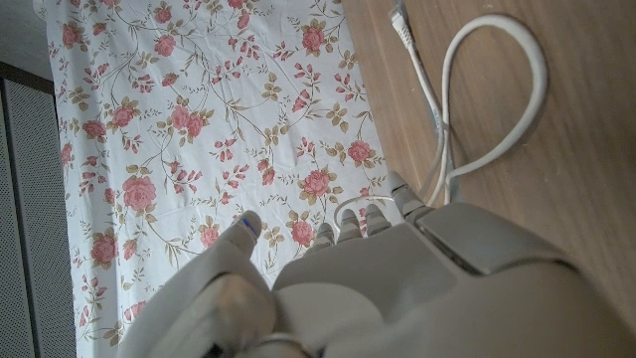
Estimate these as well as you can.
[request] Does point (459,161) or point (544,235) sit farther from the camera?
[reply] Point (459,161)
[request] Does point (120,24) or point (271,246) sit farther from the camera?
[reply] Point (120,24)
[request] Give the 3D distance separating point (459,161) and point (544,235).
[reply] 88 millimetres
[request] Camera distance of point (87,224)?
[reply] 567 millimetres
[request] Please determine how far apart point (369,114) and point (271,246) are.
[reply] 359 millimetres
